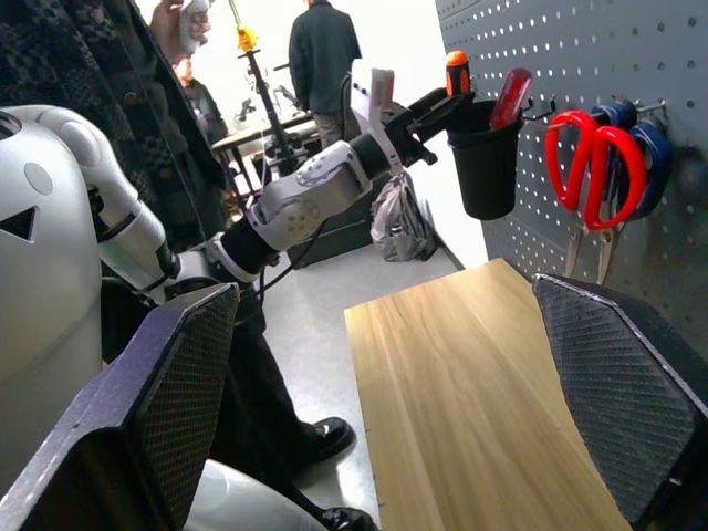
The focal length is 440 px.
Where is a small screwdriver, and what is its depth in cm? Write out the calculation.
Position in the image: (458, 61)
Opposite edges: (459, 50), (459, 94)
Span in the image = 94 - 50 = 44 px
True span ~ 3.9 cm
Depth = focal length * true span / span in the image = 440 * 3.9 / 44 = 39.0 cm
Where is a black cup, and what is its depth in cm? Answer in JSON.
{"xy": [476, 160], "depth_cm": 42.9}
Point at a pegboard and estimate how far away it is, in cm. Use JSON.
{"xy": [589, 50], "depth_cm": 35.5}
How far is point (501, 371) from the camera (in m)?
0.511
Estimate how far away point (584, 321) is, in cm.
8.3
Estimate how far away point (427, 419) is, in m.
0.479
